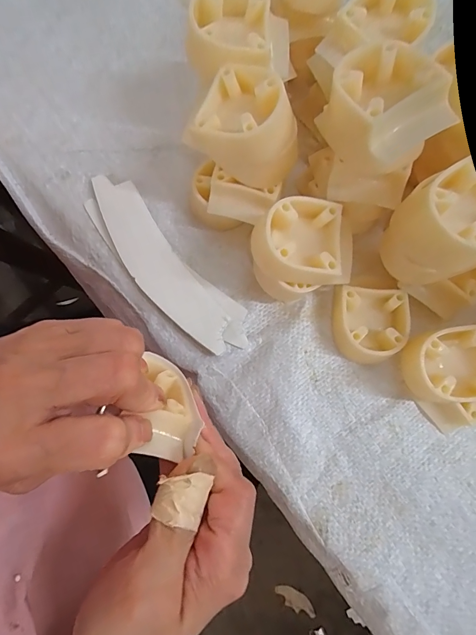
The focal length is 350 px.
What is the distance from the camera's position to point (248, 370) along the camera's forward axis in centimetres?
24.6

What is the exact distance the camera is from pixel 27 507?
7.57 inches

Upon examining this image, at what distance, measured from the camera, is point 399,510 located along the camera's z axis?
0.232 m

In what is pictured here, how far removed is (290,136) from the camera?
8.10 inches

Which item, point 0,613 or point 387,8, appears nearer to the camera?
point 0,613

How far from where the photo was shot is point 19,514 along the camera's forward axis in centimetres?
18.9

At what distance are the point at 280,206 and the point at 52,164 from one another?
18.6 centimetres

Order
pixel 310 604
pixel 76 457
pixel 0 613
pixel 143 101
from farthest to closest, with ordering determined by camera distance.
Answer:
pixel 310 604 > pixel 143 101 > pixel 0 613 > pixel 76 457

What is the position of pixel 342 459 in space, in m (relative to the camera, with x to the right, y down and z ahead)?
(0.071, 0.096, 0.238)

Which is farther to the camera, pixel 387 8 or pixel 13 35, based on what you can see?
pixel 13 35

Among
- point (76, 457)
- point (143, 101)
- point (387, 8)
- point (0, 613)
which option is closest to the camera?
point (76, 457)

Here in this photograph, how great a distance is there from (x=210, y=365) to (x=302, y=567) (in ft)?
2.847

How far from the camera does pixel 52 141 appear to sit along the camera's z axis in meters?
0.271

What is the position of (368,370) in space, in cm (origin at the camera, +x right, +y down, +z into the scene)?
(9.3, 3.8, 24.8)

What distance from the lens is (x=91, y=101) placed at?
27.8cm

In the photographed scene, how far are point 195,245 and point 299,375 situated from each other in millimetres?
122

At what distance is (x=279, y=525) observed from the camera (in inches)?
34.66

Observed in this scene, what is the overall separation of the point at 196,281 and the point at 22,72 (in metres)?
0.229

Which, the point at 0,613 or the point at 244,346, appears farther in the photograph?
the point at 244,346

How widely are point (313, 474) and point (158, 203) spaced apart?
0.734ft

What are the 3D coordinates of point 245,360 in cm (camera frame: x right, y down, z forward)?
(0.5, 3.1, 24.9)

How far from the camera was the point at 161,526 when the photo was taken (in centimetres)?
14.9

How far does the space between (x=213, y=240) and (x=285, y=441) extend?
0.153 m
